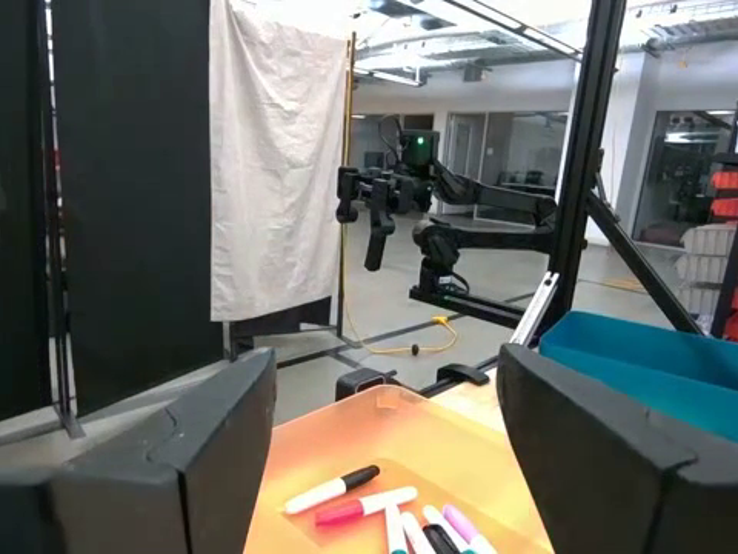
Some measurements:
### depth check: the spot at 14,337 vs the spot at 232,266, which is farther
The spot at 232,266

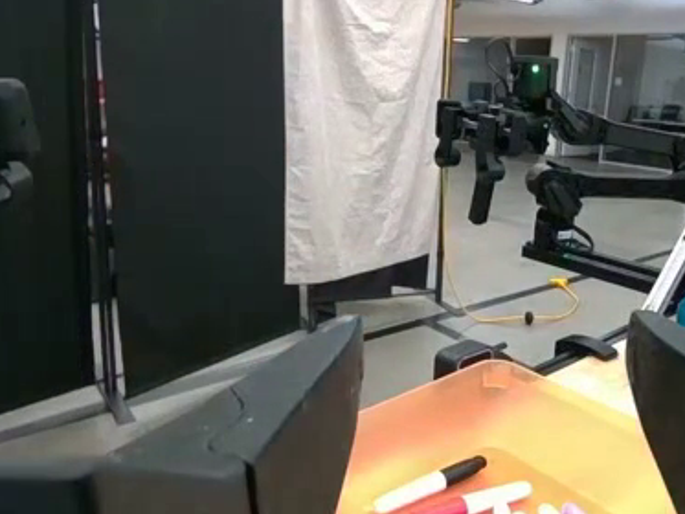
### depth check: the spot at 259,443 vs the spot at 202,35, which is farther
The spot at 202,35

